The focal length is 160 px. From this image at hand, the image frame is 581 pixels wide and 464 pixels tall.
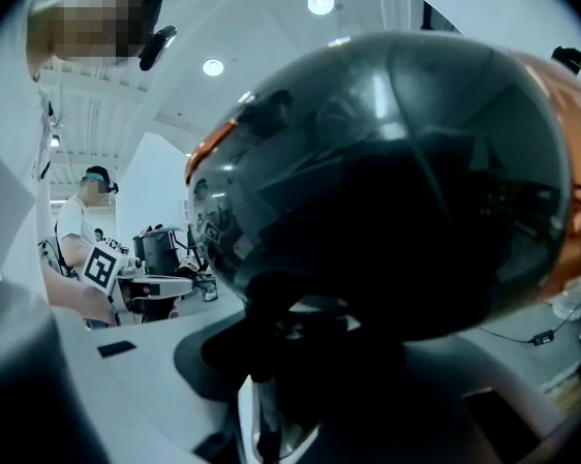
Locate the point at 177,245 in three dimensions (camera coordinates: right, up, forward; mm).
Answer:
(-1884, -242, 2269)

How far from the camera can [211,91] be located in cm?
352.5

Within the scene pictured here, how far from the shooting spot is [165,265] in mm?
2040

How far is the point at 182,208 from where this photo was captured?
11.182ft

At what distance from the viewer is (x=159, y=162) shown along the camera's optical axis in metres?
2.83

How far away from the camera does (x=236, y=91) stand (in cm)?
380.9

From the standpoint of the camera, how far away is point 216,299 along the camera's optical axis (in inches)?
75.50

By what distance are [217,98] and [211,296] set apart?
583.4 centimetres

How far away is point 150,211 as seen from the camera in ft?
8.52

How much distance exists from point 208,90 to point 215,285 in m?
5.59

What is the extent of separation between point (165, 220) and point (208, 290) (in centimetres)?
219.9

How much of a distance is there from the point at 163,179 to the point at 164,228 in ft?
5.59

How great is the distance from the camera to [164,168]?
117.57 inches

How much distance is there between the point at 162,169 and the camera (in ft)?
9.60

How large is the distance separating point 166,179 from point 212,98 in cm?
329.7

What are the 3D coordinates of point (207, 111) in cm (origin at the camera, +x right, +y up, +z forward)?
(-304.7, 431.4, 429.9)

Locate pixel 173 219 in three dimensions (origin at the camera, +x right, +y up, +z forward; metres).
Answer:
(-2.737, 0.260, 3.130)
